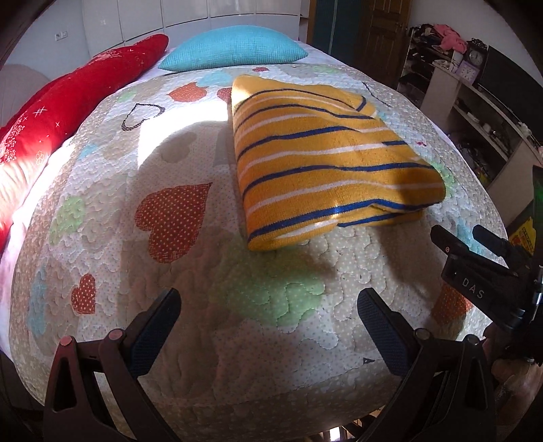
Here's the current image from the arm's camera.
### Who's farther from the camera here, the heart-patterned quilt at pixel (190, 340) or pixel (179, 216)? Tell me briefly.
Looks like pixel (179, 216).

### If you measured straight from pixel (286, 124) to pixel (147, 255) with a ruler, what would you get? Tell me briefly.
Close to 0.182m.

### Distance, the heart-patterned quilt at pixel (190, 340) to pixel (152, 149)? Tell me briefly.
Close to 0.271m.

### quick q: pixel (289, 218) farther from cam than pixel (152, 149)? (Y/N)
N

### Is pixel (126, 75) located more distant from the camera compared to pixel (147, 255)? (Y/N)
Y

